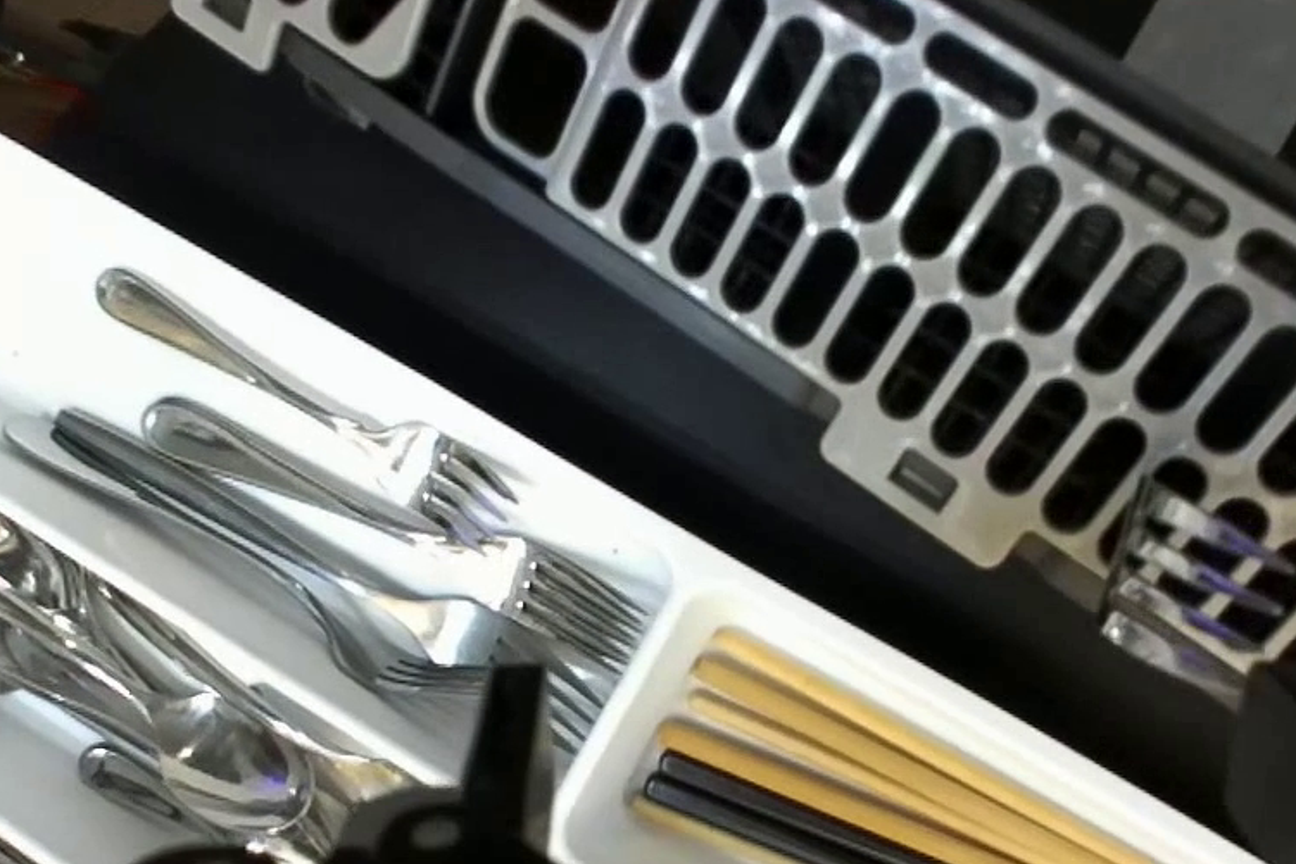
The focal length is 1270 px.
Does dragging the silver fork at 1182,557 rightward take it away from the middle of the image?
yes

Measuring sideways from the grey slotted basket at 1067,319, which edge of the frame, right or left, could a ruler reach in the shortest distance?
right

